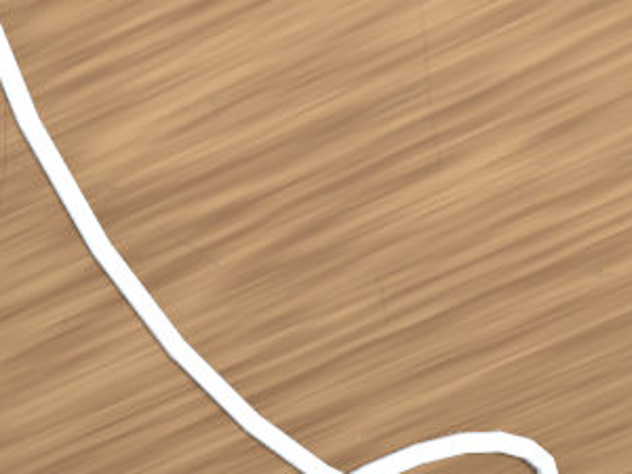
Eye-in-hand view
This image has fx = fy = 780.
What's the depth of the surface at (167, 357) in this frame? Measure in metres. It's about 0.236 m away.
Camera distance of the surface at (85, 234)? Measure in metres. I'd say 0.223 m.
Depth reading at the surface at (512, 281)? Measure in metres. It's 0.236 m away.
